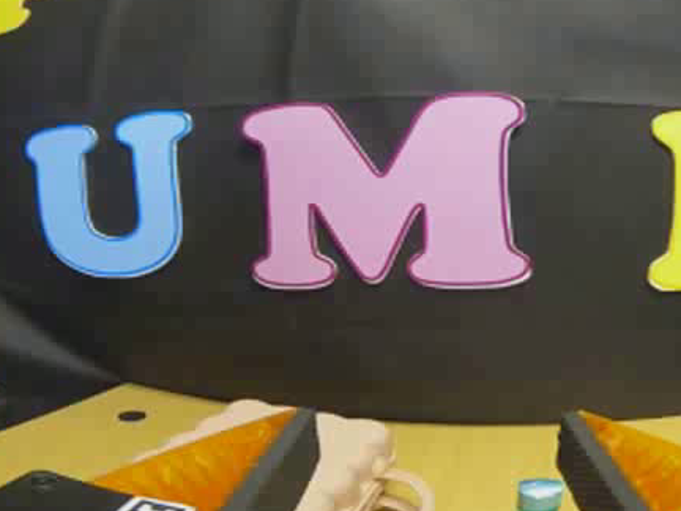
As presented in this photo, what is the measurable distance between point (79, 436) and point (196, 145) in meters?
0.583

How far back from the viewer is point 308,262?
0.650 m

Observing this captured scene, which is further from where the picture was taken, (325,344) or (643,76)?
(325,344)

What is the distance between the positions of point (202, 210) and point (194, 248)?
0.220ft

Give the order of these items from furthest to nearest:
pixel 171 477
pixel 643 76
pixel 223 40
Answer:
pixel 223 40 → pixel 643 76 → pixel 171 477

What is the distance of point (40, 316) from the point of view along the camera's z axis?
708 millimetres

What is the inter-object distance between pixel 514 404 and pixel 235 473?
0.622 m

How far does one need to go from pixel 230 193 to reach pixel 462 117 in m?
0.343

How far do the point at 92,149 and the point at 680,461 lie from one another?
785mm

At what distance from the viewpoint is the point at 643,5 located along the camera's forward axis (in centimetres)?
44.5

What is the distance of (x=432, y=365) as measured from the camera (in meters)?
0.645

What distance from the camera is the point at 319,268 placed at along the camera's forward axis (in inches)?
25.55

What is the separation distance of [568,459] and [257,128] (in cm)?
59.6

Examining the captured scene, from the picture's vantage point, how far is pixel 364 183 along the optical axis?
59.8 centimetres

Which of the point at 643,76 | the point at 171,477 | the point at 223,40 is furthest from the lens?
the point at 223,40

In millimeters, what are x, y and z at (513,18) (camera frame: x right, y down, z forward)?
(202, -344, 503)

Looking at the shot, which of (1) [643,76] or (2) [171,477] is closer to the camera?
(2) [171,477]

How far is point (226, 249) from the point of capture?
69.6 centimetres

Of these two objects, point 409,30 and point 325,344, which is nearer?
point 409,30

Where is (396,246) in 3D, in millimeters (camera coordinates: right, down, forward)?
(71, -12, 609)

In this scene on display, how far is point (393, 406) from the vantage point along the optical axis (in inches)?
26.87

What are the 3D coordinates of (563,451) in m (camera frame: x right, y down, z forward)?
(0.065, 0.069, 0.123)

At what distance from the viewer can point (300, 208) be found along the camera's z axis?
63.2 centimetres
